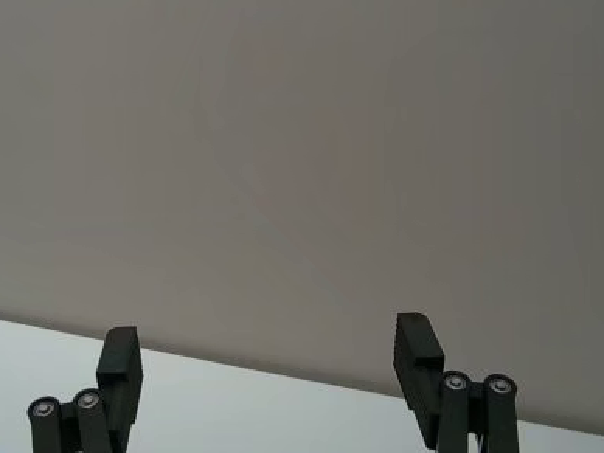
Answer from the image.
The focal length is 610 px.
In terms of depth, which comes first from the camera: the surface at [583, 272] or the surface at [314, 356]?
The surface at [583, 272].
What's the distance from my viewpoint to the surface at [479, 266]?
412 mm.
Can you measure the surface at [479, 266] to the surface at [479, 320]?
46 mm.
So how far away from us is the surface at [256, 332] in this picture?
465 mm.
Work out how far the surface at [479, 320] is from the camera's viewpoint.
436 mm.
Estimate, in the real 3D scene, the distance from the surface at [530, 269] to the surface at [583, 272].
32 mm.
